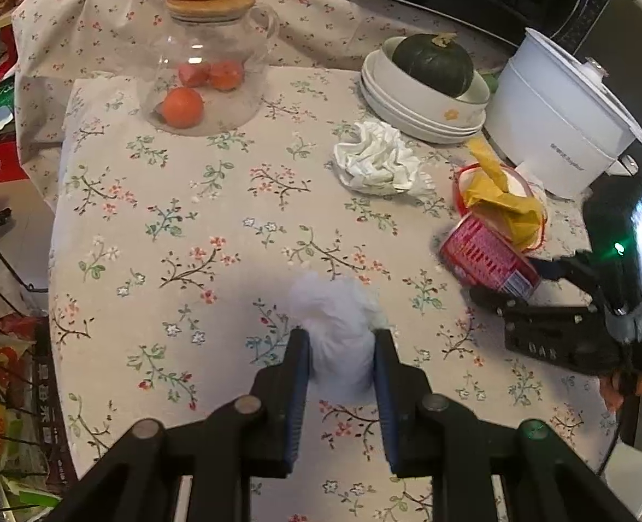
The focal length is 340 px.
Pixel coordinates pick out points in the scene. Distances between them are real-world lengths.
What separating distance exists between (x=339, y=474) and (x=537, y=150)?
429 millimetres

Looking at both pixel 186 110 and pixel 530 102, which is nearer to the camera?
pixel 186 110

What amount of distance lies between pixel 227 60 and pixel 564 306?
347 millimetres

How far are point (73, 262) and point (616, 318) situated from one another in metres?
0.36

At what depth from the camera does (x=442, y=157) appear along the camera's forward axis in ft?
1.21

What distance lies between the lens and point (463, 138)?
0.36 meters

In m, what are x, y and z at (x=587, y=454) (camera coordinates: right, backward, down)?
(0.259, -0.211, 0.195)

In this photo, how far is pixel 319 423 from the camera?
19.5 centimetres

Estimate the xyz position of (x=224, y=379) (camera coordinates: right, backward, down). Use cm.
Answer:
(-6.0, -19.4, 7.3)

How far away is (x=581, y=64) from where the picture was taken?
0.31 metres

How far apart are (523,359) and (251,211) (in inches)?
10.70

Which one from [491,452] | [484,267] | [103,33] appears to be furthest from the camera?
[103,33]

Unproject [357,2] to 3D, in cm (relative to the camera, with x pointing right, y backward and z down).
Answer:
(4.6, -37.4, -36.9)

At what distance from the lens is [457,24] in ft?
1.37

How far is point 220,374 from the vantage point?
0.20 m

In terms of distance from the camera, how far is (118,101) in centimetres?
29.0

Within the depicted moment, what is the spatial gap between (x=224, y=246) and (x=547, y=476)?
23.5cm

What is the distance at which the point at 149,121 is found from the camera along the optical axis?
285 millimetres

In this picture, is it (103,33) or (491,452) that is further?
(103,33)

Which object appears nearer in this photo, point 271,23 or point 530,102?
point 530,102

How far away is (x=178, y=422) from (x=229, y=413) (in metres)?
0.13

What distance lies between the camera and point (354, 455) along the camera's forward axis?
18.8 cm

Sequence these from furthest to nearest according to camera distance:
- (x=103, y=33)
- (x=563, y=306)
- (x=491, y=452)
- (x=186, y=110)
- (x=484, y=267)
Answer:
(x=103, y=33)
(x=186, y=110)
(x=484, y=267)
(x=563, y=306)
(x=491, y=452)
